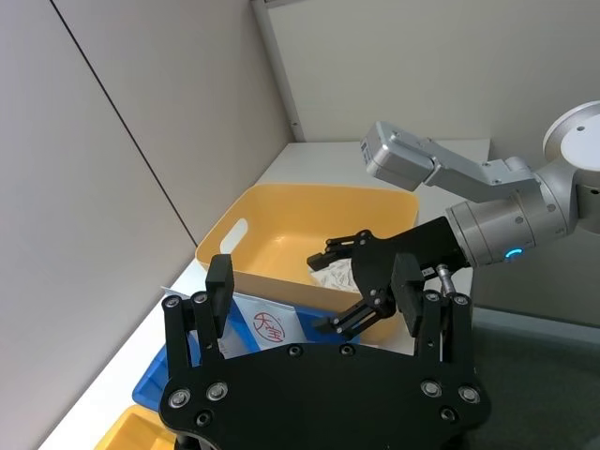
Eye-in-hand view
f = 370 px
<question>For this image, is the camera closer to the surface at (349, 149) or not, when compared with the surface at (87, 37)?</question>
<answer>nope</answer>
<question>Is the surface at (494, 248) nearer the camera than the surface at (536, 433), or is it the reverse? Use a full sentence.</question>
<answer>Between the surface at (536, 433) and the surface at (494, 248), the nearer to the camera turns out to be the surface at (494, 248).</answer>
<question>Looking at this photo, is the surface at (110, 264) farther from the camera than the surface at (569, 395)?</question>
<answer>nope</answer>
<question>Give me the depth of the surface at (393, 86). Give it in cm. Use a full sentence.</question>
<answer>By my estimate, the surface at (393, 86) is 77.9 cm from the camera.</answer>
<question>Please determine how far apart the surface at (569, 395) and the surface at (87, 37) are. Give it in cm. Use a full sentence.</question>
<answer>In the real scene, the surface at (569, 395) and the surface at (87, 37) are separated by 135.1 cm, point to point.</answer>
